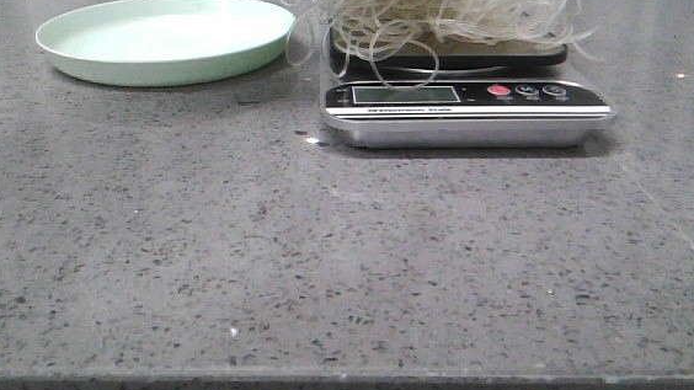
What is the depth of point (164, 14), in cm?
52.8
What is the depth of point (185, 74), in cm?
37.5
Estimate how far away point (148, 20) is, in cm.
52.2
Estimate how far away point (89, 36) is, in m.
0.486
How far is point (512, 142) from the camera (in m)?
0.298
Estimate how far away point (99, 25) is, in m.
0.499
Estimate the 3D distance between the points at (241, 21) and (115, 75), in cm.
16.9
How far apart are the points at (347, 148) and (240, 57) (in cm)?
12.2
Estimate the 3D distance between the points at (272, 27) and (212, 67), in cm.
12.5
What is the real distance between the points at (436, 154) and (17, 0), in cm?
79.0
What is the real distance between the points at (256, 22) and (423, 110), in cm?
25.1
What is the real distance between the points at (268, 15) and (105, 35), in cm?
13.5
